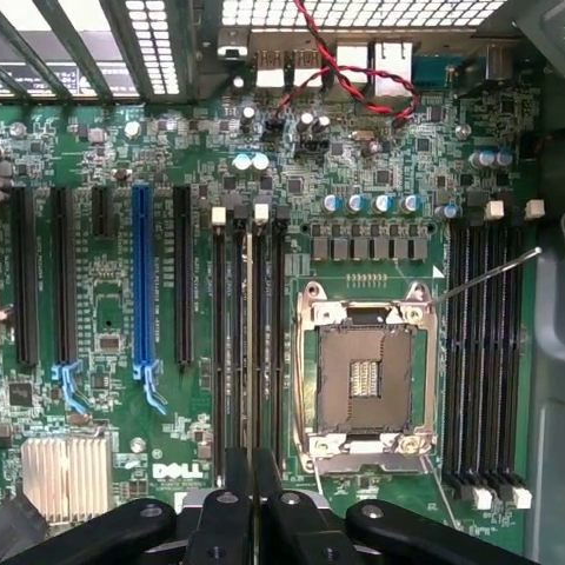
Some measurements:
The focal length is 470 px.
**Distance from the heatsink at [68, 477] to the ram at [248, 354]? Tell me briefly.**
From the ram to the heatsink it is 11.5 centimeters.

**Can I get the width of the heatsink? Tell me briefly.**
Edge to edge, the heatsink spans 4.5 centimeters.

**How far away from the viewer does the heatsink sit? Answer in a sentence.**
The distance from the camera to the heatsink is 24.3 centimeters.

**How wide is the CPU socket from the gripper's point of view? Answer in a sentence.**
The span of the CPU socket from edge to edge is 7.8 centimeters.

